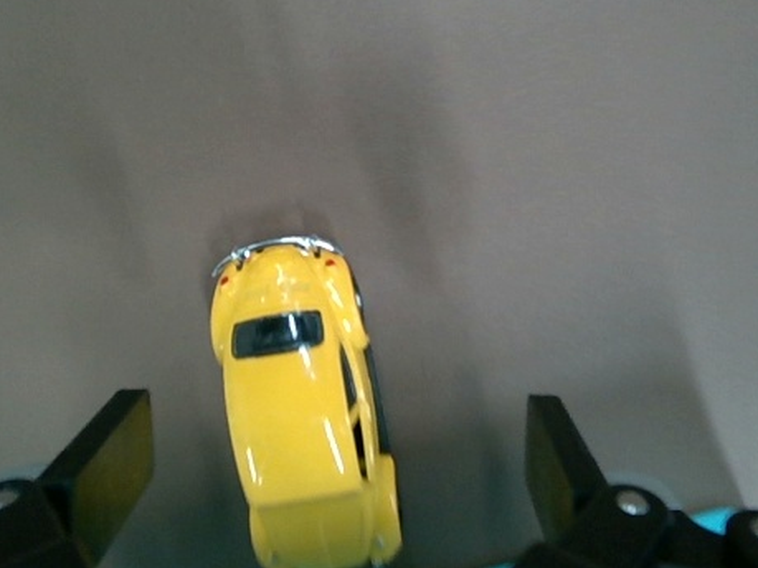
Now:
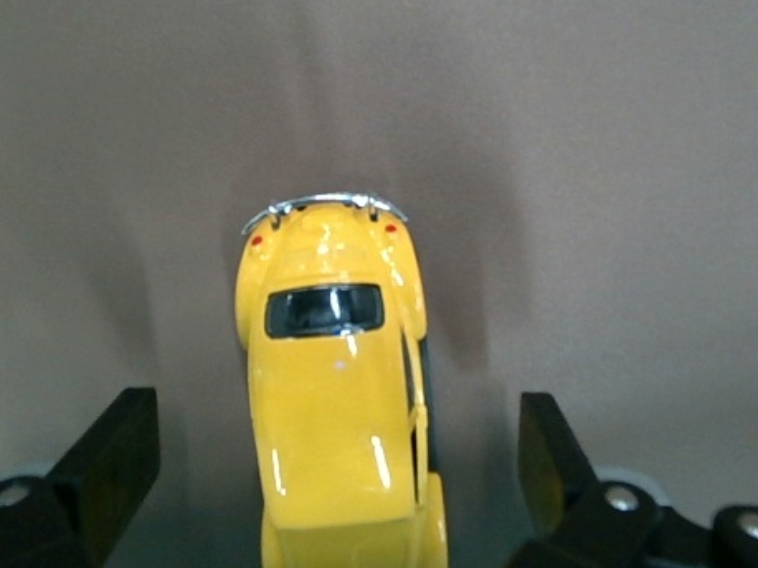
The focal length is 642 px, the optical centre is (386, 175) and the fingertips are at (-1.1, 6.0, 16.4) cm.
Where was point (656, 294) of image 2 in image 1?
[561, 294]
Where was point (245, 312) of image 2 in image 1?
[217, 338]
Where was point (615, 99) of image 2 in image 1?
[515, 133]
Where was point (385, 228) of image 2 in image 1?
[325, 263]
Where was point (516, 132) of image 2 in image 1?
[436, 167]
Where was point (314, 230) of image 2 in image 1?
[269, 269]
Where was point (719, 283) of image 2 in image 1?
[611, 281]
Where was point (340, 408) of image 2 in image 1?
[297, 410]
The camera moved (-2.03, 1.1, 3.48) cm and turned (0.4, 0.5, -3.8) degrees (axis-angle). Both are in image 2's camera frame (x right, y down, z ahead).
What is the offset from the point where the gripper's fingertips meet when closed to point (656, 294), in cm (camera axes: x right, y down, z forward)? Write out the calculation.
In image 1: (561, 294)
Lens distortion: small
Without the rotation = (561, 294) rotated by (-0.4, -0.5, 3.8) degrees = (547, 310)
Disparity in x = 547 - 656 = -109 px
Pixels from centre = 547 - 386 = 161 px
Depth = (focal length · move right - pixels from centre · move ahead) / disparity = (642 · (-2.03) - 161 · 3.48) / (-109) = (-1303.26 - 560.28) / (-109) = -1863.54 / (-109) = 17.1 cm
Right of the camera = (x - centre x) · depth / focal length = (656 - 386) · 17.1 / 642 = 7.2 cm
Down from the camera = (y - centre y) · depth / focal length = (294 - 175) · 17.1 / 642 = 3.2 cm
Offset = (right, down, depth) - fingertips = (7.2, 3.2, 17.1) - (-1.1, 6.0, 16.4) = (8.3, -2.8, 0.7) cm
Is that point where the fingertips would close? no
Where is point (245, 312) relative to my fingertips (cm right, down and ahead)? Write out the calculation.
In image 1: (217, 338)
Lens distortion: small
Without the rotation = (217, 338) rotated by (-0.4, -0.5, 3.8) degrees = (200, 331)
Disparity in x = 200 - 245 = -45 px
Pixels from centre = 200 - 386 = -186 px
Depth = (focal length · move right - pixels from centre · move ahead) / disparity = (642 · (-2.03) - (-186) · 3.48) / (-45) = (-1303.26 - (-647.28)) / (-45) = -655.98 / (-45) = 14.6 cm
Right of the camera = (x - centre x) · depth / focal length = (245 - 386) · 14.6 / 642 = -3.2 cm
Down from the camera = (y - centre y) · depth / focal length = (312 - 175) · 14.6 / 642 = 3.1 cm
Offset = (right, down, depth) - fingertips = (-3.2, 3.1, 14.6) - (-1.1, 6.0, 16.4) = (-2.1, -2.9, -1.8) cm
Is that point where the fingertips would close? no
